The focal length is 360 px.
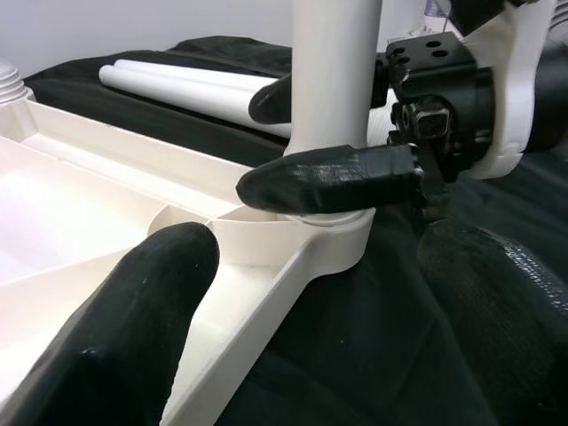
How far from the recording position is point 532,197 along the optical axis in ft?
0.917

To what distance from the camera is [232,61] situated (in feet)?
1.814

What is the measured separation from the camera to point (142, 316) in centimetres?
6.3

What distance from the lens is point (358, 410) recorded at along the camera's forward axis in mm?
152

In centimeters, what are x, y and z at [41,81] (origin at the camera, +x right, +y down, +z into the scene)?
(-30.6, -16.1, 44.8)

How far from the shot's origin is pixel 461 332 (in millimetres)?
78

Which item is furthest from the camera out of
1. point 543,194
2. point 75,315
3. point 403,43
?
point 543,194

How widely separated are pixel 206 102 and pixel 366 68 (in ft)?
0.813

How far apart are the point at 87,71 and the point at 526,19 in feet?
1.691

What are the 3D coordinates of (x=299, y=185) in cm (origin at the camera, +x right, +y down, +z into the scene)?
(0.4, -1.0, 13.9)

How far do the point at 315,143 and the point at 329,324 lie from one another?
9.4 centimetres

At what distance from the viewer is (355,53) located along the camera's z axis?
16.2 cm

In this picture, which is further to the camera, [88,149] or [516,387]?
[88,149]

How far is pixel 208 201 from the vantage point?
0.850ft

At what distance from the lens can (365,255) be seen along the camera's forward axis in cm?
22.4

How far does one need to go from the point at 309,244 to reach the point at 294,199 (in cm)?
5.0

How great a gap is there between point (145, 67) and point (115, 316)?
0.440m

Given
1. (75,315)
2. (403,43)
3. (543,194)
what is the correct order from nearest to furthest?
(75,315), (403,43), (543,194)

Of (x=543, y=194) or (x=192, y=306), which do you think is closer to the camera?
(x=192, y=306)

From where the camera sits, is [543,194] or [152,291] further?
[543,194]

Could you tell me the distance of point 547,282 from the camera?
0.064 metres

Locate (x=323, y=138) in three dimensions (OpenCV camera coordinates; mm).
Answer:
(18, -37, 186)

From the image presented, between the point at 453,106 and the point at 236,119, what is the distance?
253mm
